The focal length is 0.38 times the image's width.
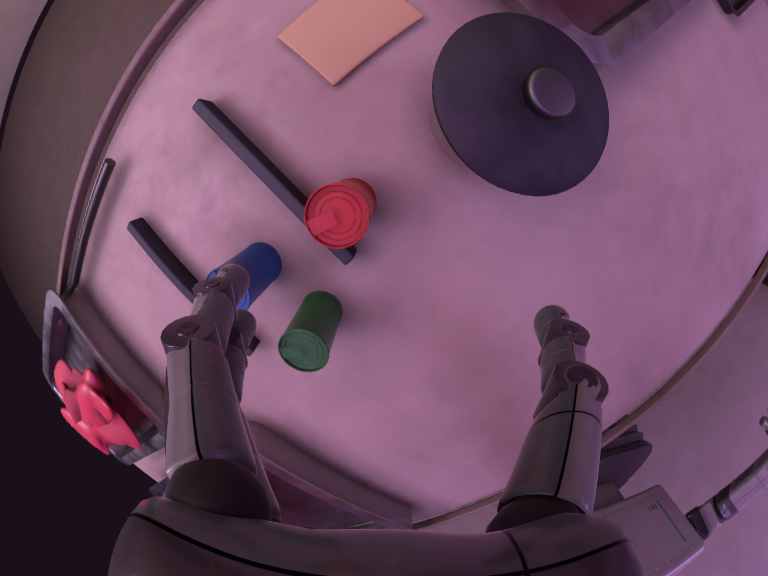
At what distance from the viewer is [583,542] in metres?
0.02

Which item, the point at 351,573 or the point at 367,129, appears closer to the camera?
the point at 351,573

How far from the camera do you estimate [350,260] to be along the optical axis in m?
0.30

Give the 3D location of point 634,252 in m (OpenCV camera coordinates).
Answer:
(0.358, -0.051, 0.311)

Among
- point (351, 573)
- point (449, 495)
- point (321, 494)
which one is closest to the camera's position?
point (351, 573)

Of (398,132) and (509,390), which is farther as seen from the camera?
(509,390)

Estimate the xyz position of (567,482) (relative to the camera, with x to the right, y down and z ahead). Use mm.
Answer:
(37, 39, 41)

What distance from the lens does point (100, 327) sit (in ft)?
1.24

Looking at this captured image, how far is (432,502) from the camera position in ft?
1.89

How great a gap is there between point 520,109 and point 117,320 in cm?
66.9

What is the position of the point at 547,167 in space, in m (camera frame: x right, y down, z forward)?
(0.113, -0.083, 0.170)

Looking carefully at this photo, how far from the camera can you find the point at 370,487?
1.786 feet

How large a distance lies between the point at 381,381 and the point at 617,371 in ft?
1.40

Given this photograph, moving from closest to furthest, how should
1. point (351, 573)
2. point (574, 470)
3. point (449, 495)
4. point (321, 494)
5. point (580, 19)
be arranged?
1. point (351, 573)
2. point (574, 470)
3. point (580, 19)
4. point (321, 494)
5. point (449, 495)

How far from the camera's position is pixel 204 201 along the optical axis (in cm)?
30.8

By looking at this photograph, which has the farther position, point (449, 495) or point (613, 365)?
point (449, 495)

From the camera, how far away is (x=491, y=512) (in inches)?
60.61

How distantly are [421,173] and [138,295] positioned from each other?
1.551ft

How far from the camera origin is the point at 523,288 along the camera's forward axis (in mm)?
341

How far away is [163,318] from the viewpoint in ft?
1.26

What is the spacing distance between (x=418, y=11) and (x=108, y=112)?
0.42 m

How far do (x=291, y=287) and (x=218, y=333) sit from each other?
28.1cm

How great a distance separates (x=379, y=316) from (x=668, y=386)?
664 mm
